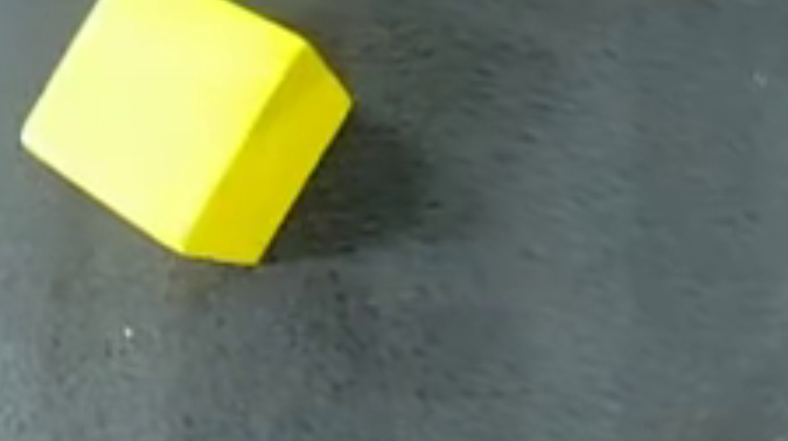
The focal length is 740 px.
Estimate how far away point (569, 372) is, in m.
0.106
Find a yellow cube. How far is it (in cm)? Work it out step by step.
Location: (183, 110)
Edge pixels: (127, 214), (250, 10)
Apparent size = sqrt((250 - 127)^2 + (214 - 10)^2) = 238 px
Physical size: about 2.9 cm
Distance from the camera = focal length * physical size / apparent size = 740 * 2.9 / 238 = 9.0 cm
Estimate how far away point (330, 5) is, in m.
0.115
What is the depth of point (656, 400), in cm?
10.4
